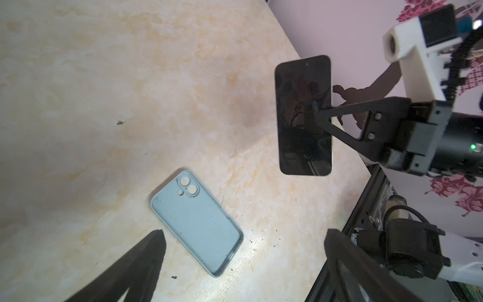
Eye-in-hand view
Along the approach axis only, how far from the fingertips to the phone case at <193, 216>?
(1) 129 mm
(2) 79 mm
(1)
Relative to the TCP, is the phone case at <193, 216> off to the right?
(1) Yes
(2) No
(2)
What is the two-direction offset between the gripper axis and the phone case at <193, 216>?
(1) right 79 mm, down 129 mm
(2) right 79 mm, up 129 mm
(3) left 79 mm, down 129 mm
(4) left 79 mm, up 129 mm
(3)
